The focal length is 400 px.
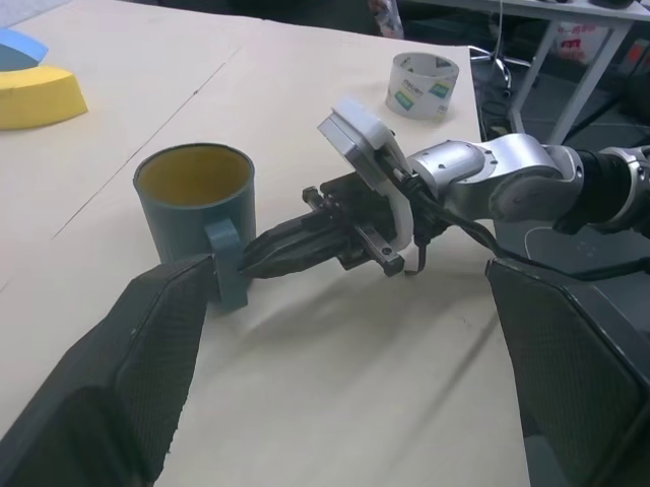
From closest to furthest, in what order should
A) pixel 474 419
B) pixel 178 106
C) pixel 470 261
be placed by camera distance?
pixel 474 419
pixel 470 261
pixel 178 106

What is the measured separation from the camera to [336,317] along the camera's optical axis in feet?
1.052

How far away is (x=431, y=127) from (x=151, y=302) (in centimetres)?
53.4

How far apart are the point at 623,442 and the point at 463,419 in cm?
23.3

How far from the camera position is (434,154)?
0.305m

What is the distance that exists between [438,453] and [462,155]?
210 millimetres

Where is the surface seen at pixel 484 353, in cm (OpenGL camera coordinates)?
(12.4, -8.4, -30.7)

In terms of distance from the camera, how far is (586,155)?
32.0 cm

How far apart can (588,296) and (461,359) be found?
0.250 metres

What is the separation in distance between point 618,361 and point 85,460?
0.265 feet

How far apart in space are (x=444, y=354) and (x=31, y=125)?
0.530 metres

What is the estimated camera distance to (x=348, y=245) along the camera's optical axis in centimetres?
29.0

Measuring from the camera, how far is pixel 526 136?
32.3 centimetres

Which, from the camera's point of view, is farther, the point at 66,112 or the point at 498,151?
the point at 66,112

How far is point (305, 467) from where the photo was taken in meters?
0.242

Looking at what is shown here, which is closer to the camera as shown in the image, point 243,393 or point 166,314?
point 166,314

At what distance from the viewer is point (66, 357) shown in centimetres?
6.2

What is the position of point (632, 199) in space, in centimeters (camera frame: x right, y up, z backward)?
(24.9, 3.7, -32.0)

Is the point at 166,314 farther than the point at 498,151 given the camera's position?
No

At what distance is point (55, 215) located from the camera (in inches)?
14.99

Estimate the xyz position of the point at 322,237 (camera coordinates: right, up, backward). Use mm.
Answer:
(-1, 5, -285)

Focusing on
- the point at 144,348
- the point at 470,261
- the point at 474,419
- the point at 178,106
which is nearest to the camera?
the point at 144,348

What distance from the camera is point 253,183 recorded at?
0.286m
